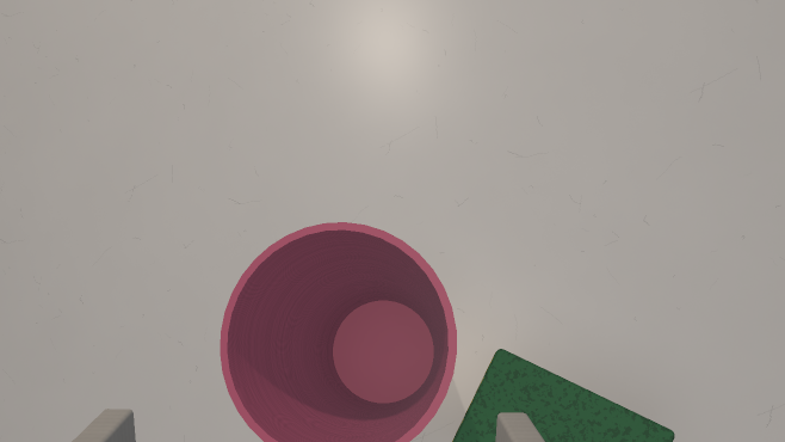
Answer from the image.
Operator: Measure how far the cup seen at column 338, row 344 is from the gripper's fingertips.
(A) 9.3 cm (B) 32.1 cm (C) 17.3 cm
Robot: C
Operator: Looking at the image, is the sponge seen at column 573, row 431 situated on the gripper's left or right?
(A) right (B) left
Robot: A
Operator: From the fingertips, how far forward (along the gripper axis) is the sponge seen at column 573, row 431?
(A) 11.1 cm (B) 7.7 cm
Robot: A
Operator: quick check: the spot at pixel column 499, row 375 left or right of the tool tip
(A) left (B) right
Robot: B
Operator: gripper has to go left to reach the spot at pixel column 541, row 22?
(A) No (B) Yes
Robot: A
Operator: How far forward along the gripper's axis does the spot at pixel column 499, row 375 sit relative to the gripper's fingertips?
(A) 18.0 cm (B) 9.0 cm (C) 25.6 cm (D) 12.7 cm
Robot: D
